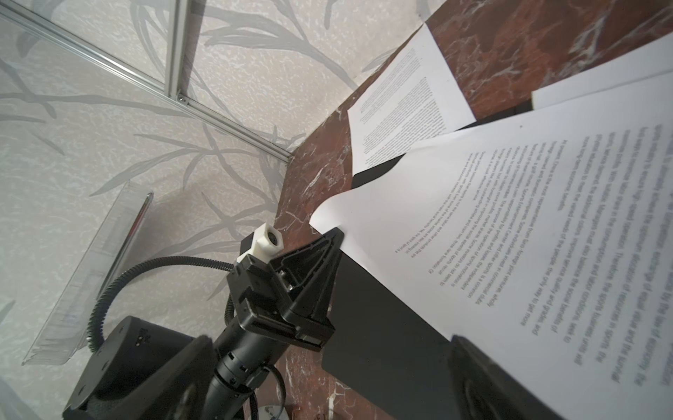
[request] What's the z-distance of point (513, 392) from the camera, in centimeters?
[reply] roughly 6.5 centimeters
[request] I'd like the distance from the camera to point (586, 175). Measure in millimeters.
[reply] roughly 181 millimeters
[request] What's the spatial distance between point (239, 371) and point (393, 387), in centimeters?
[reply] roughly 16.4 centimeters
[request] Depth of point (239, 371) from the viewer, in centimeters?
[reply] roughly 20.1 centimeters
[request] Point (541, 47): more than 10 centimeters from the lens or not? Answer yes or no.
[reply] yes
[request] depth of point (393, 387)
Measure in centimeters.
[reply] roughly 25.5 centimeters
